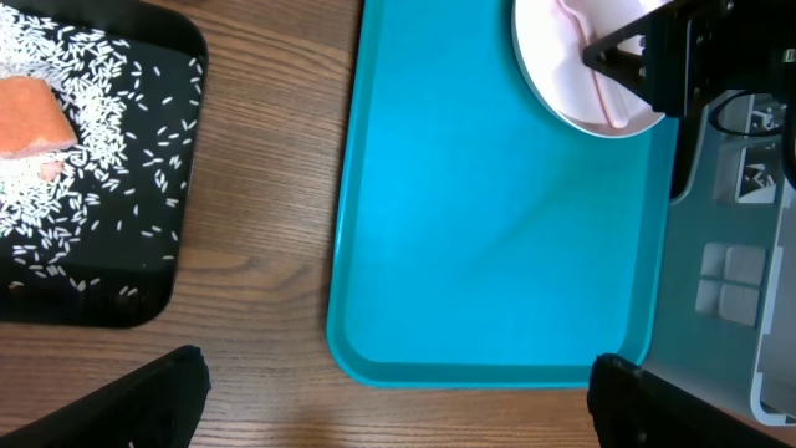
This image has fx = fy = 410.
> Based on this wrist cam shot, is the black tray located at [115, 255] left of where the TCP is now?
yep
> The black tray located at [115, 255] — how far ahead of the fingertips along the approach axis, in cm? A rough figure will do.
15 centimetres ahead.
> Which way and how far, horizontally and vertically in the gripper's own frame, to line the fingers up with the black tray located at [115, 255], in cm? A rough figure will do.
Move the gripper 18 centimetres to the left and 6 centimetres down.
